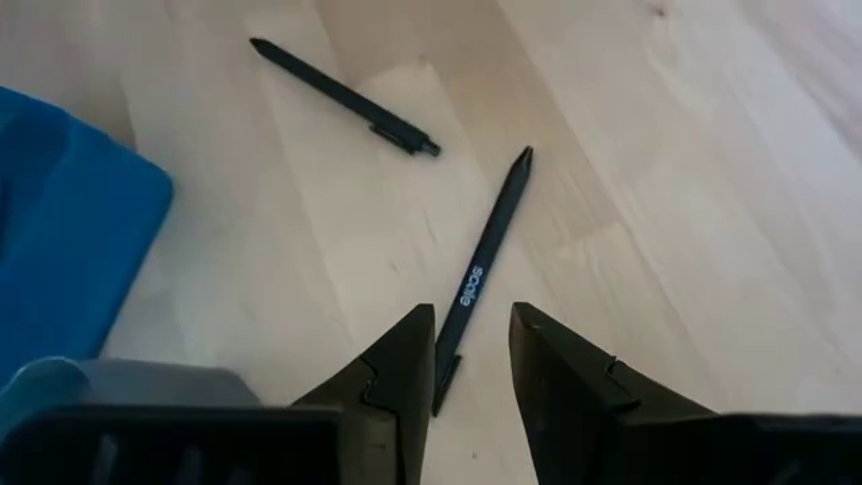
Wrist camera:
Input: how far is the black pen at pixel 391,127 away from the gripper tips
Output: approx 14.7 centimeters
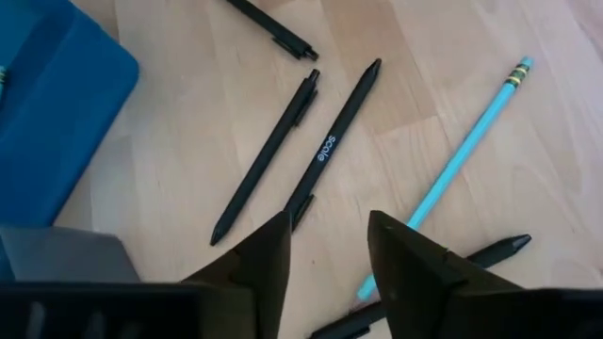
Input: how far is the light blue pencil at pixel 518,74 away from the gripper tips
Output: approx 15.9 centimeters
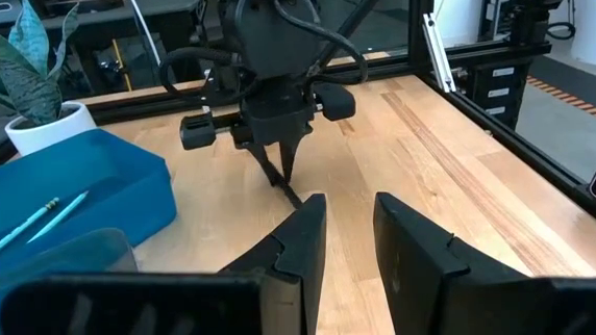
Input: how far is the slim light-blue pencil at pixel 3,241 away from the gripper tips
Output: approx 42.9 centimeters
